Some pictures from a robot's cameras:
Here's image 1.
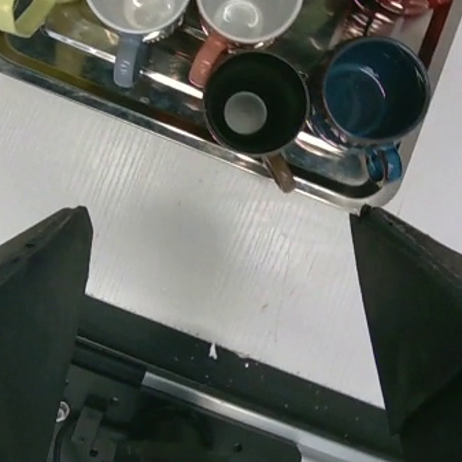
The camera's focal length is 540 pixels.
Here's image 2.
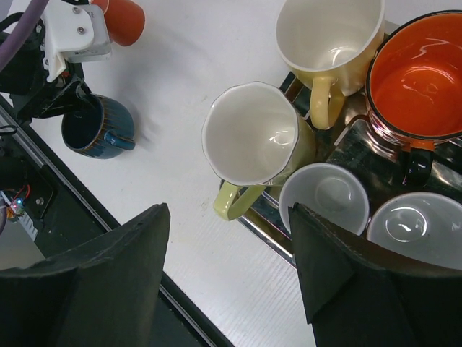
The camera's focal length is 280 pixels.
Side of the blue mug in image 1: right.
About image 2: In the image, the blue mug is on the left.
